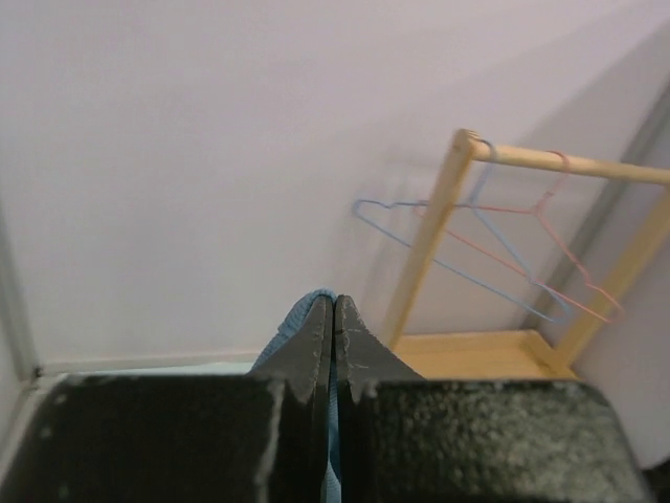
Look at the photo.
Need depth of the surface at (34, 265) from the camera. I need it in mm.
671 mm.
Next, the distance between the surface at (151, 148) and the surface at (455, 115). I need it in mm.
512 mm.
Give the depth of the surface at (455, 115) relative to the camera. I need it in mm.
725 mm.
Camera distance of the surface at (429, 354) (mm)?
1021 mm.
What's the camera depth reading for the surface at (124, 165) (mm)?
621 mm.
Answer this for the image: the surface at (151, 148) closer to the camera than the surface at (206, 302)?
Yes.
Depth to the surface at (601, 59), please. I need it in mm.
743 mm.
